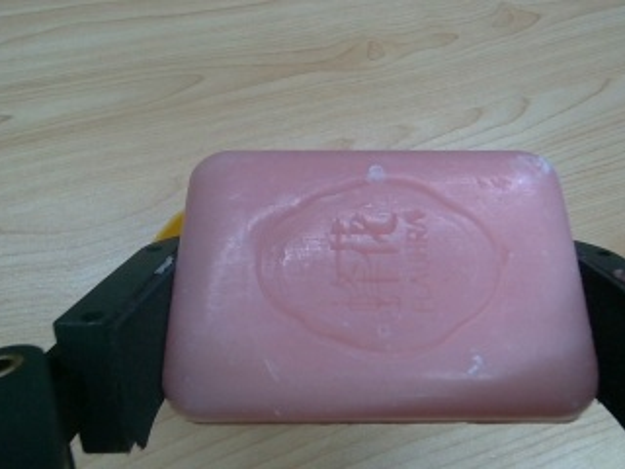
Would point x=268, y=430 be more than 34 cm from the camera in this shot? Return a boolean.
false
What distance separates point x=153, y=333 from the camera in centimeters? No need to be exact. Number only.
7
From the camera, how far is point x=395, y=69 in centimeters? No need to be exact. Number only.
26
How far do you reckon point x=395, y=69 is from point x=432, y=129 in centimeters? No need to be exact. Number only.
5
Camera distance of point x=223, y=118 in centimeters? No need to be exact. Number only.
23
